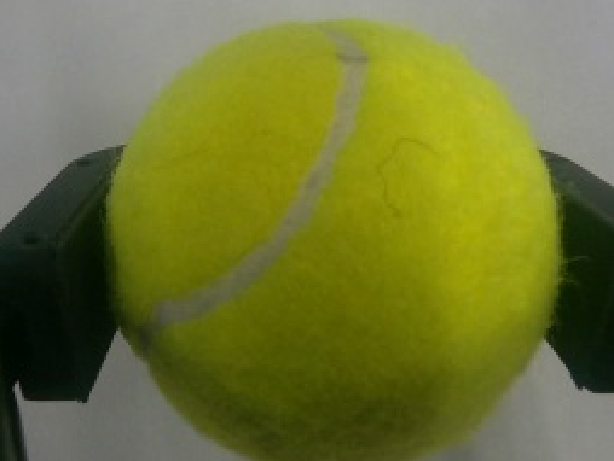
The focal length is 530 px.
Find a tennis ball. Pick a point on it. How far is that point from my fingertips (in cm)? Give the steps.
Where the fingertips would meet: pixel (318, 221), depth ~ 11.2 cm
Tennis ball: pixel (332, 223), depth ~ 6.4 cm
Ahead = object depth - fingertip depth = 6.4 - 11.2 = -4.8 cm
Right of the fingertips ~ -0.2 cm
Down from the fingertips ~ -0.3 cm
Total distance = sqrt(ahead**2 + right**2 + down**2) = sqrt((-4.8)**2 + (-0.2)**2 + (-0.3)**2) = 4.8 cm
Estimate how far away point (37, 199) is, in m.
0.083
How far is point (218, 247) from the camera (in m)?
0.067
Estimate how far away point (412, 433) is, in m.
0.067
